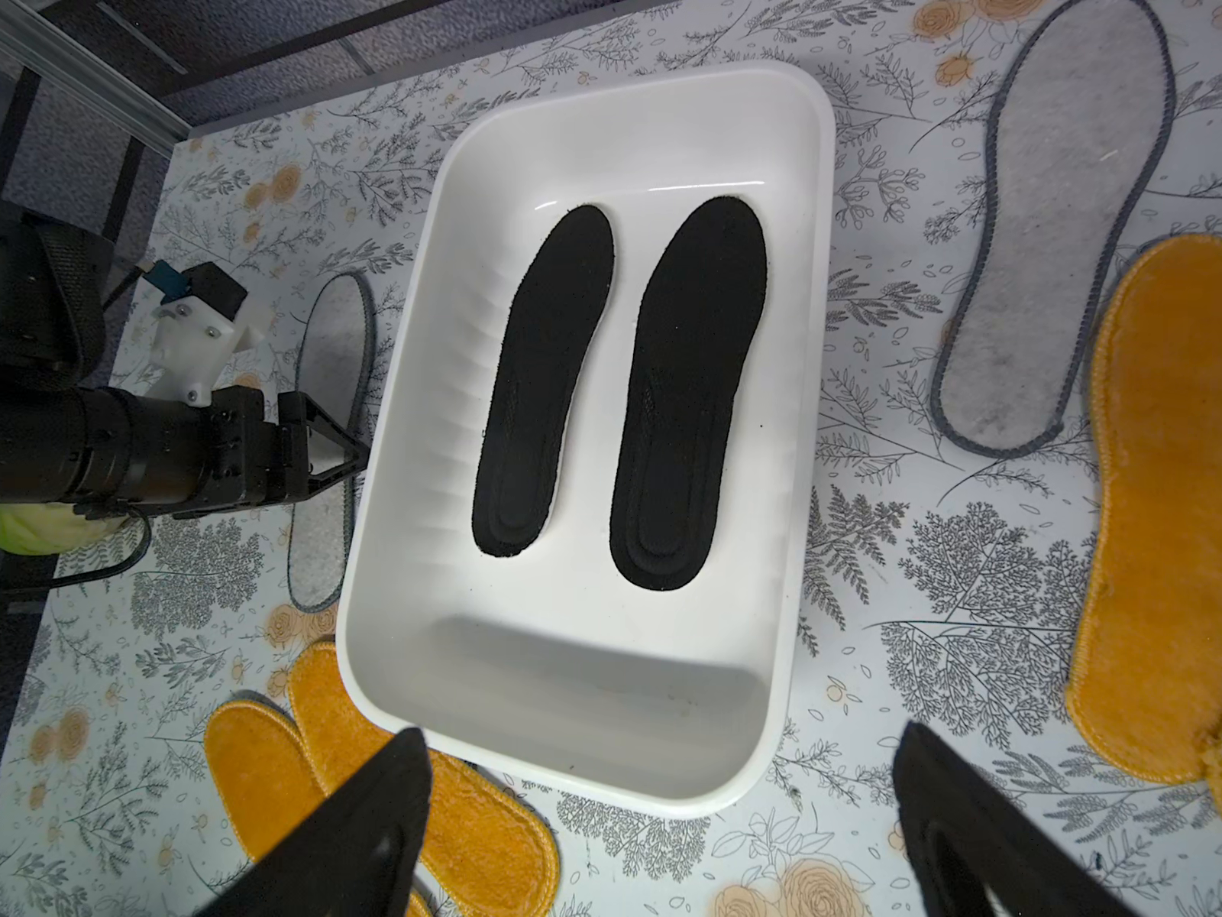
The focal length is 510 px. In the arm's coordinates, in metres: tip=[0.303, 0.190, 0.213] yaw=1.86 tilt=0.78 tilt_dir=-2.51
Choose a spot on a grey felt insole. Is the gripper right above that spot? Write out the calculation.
Grey felt insole: pixel (1085, 100)
Where the gripper would land: (772, 662)
Offset right in the picture ≈ 0.185 m
Offset up in the picture ≈ 0.280 m
Picture right, in the arm's axes = (cos(yaw), sin(yaw)) = (cos(1.86), sin(1.86)) = (-0.285, 0.958)
Picture up, in the arm's axes = (-sin(yaw), cos(yaw)) = (-0.958, -0.285)
Move = offset right · picture right + offset up · picture up = 0.185 · (-0.285, 0.958) + 0.280 · (-0.958, -0.285) = (-0.321, 0.097) m
Target = tip + move = (0.303, 0.190) + (-0.321, 0.097) = (-0.018, 0.287) m
Length of the move = √((-0.321)² + 0.097²) = 0.335 m
Lined up (within 0.02 m)? 0.335 ≥ 0.02, so no
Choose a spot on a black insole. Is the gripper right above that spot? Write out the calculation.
Black insole: pixel (708, 281)
Where the gripper would land: (772, 662)
Offset right in the picture ≈ -0.027 m
Offset up in the picture ≈ 0.211 m
Picture right, in the arm's axes = (cos(yaw), sin(yaw)) = (cos(1.86), sin(1.86)) = (-0.285, 0.958)
Picture up, in the arm's axes = (-sin(yaw), cos(yaw)) = (-0.958, -0.285)
Move = offset right · picture right + offset up · picture up = -0.027 · (-0.285, 0.958) + 0.211 · (-0.958, -0.285) = (-0.194, -0.086) m
Target = tip + move = (0.303, 0.190) + (-0.194, -0.086) = (0.109, 0.104) m
Length of the move = √((-0.194)² + (-0.086)²) = 0.212 m
Lined up (within 0.02 m)? 0.212 ≥ 0.02, so no
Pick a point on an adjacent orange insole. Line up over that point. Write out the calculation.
Adjacent orange insole: pixel (1192, 358)
Where the gripper would land: (772, 662)
Offset right in the picture ≈ 0.202 m
Offset up in the picture ≈ 0.133 m
Picture right, in the arm's axes = (cos(yaw), sin(yaw)) = (cos(1.86), sin(1.86)) = (-0.285, 0.958)
Picture up, in the arm's axes = (-sin(yaw), cos(yaw)) = (-0.958, -0.285)
Move = offset right · picture right + offset up · picture up = 0.202 · (-0.285, 0.958) + 0.133 · (-0.958, -0.285) = (-0.185, 0.156) m
Target = tip + move = (0.303, 0.190) + (-0.185, 0.156) = (0.118, 0.346) m
Length of the move = √((-0.185)² + 0.156²) = 0.242 m
Lined up before moving (within 0.02 m)? 0.242 ≥ 0.02, so no
